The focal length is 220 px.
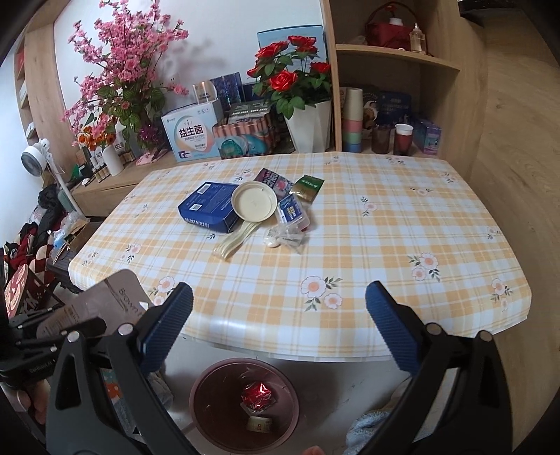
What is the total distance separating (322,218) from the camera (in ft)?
1.424

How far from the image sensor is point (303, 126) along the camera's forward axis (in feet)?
2.115

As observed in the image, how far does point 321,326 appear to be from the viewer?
0.889ft

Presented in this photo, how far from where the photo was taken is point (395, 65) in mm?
638

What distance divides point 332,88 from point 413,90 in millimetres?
493

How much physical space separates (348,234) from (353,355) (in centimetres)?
22.0

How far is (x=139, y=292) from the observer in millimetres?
221

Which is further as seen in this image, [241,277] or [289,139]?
[289,139]

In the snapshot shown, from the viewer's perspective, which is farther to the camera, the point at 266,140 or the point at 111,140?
the point at 111,140

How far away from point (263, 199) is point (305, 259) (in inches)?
6.30

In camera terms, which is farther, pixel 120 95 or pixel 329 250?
pixel 120 95

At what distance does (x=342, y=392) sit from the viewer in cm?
53.2

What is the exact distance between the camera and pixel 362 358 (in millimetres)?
244

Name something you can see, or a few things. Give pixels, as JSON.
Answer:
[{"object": "round brown bin", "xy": [210, 417]}]

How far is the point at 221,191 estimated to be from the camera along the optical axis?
1.619 feet

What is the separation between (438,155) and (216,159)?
35.19 inches

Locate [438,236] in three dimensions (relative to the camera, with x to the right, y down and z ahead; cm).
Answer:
(31.8, 2.4, 34.9)

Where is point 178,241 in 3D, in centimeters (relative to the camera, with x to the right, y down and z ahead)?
(-22.6, 3.8, 44.3)
